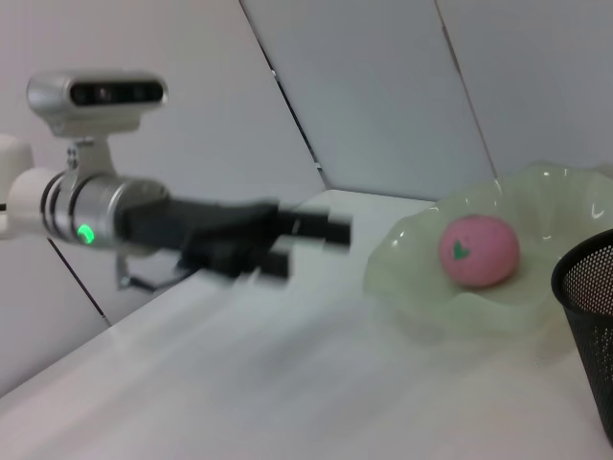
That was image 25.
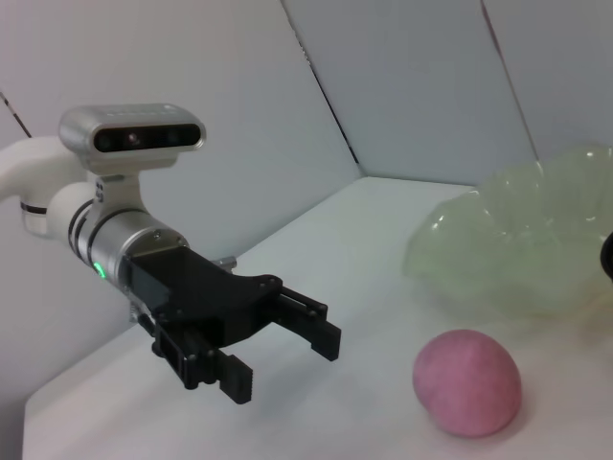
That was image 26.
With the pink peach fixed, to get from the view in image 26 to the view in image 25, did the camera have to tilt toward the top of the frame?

no

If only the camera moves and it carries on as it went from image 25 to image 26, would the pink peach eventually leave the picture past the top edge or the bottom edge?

the bottom edge

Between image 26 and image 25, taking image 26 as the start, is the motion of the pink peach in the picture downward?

no

